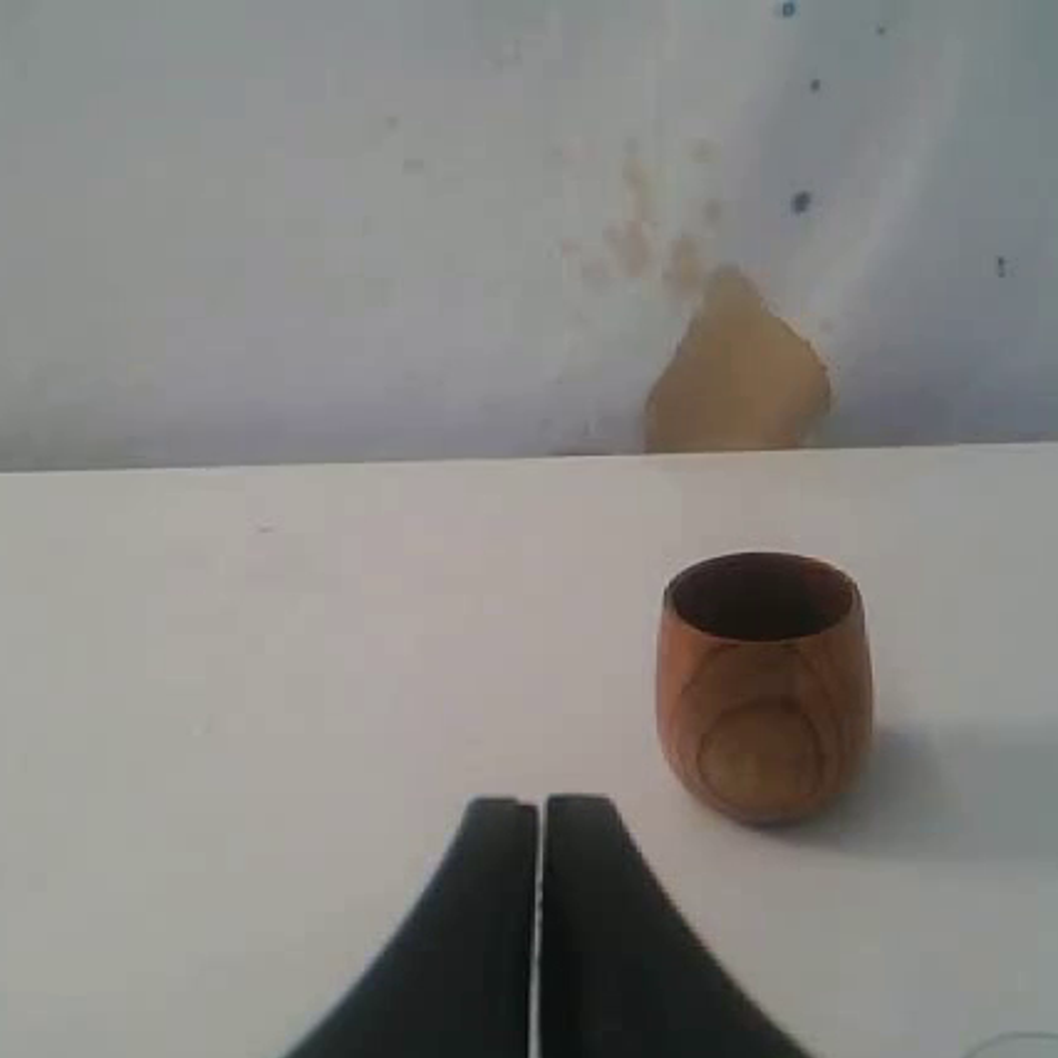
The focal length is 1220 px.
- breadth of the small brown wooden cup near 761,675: 2.8in.
